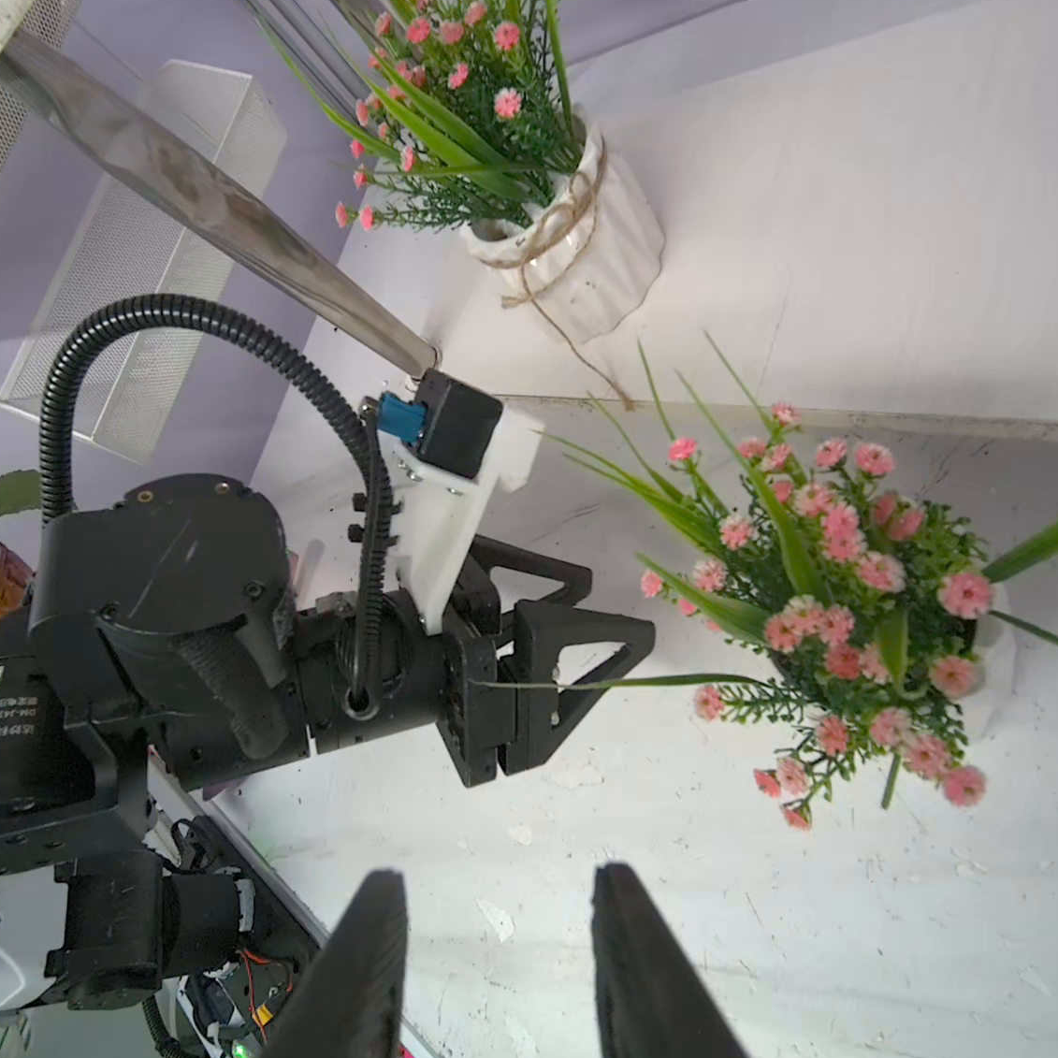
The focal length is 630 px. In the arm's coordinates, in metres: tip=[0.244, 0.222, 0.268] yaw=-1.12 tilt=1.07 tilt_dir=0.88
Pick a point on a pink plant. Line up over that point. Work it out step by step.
Pink plant: pixel (966, 591)
Spot straight below the gripper: (838, 890)
Error right in the picture ≈ 0.072 m
Error up in the picture ≈ 0.063 m
Picture right, in the arm's axes = (cos(yaw), sin(yaw)) = (cos(-1.12), sin(-1.12)) = (0.436, -0.900)
Picture up, in the arm's axes = (-sin(yaw), cos(yaw)) = (0.900, 0.436)
Move = error right × picture right + error up × picture up = 0.072 × (0.436, -0.900) + 0.063 × (0.900, 0.436) = (0.088, -0.037) m
New position = tip + move = (0.244, 0.222) + (0.088, -0.037) = (0.332, 0.185) m
Distance to move = √(0.088² + (-0.037)²) = 0.095 m
Lined up before moving (within 0.02 m)? 0.095 ≥ 0.02, so no
